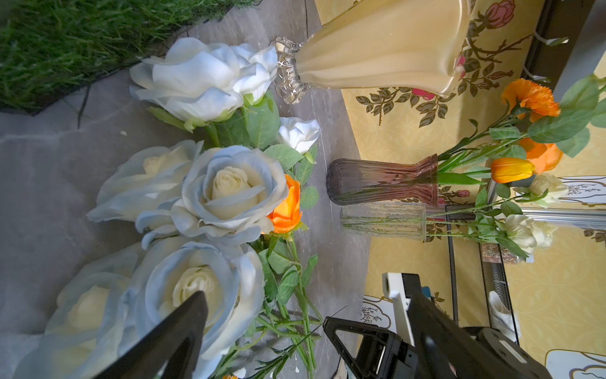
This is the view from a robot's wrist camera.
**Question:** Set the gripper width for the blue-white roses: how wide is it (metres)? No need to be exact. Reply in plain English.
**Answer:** Width-wise, the blue-white roses comes in at 0.06 metres.

